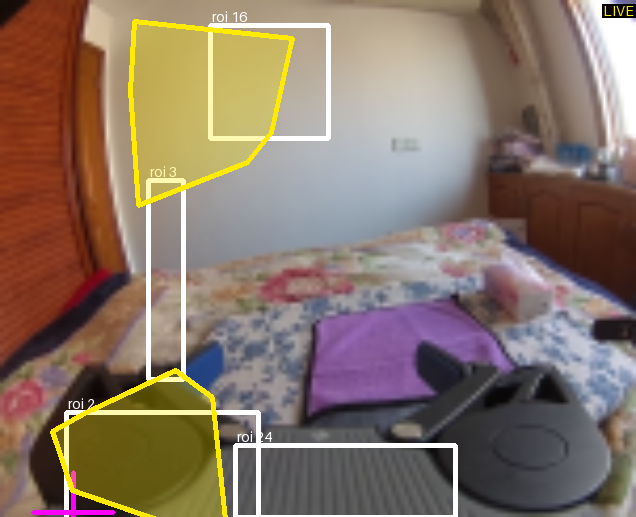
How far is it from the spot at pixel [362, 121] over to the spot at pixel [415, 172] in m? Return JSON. {"result_m": 0.45}
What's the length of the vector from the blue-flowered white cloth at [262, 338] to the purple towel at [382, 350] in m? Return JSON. {"result_m": 0.21}
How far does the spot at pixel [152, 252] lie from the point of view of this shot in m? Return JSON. {"result_m": 1.70}
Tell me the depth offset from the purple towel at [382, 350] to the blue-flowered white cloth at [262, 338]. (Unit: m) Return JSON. {"result_m": 0.09}
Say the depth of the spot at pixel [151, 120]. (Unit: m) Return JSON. {"result_m": 1.42}
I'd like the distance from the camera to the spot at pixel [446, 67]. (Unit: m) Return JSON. {"result_m": 1.43}
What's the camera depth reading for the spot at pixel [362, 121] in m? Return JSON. {"result_m": 1.54}
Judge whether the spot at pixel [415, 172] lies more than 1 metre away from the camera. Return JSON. {"result": true}
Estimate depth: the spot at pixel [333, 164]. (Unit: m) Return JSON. {"result_m": 1.62}
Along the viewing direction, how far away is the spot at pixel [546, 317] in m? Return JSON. {"result_m": 0.39}
